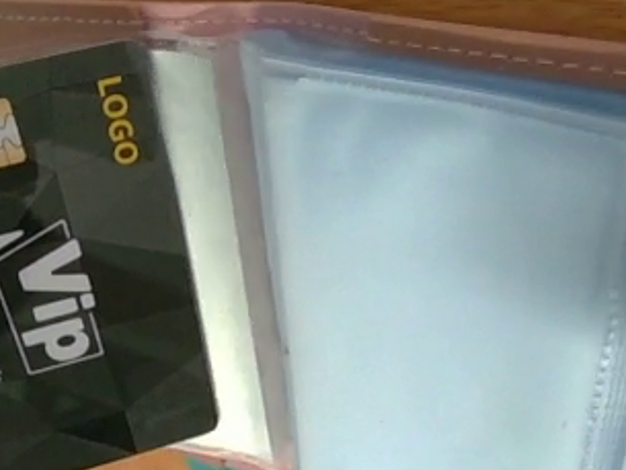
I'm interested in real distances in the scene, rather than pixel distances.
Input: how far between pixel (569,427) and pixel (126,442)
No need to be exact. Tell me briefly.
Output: Best guess: 4 inches.
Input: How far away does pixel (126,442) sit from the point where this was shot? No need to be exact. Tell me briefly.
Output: Somewhere near 6 inches.
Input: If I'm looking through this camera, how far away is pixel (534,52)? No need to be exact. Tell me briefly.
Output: Approximately 4 inches.
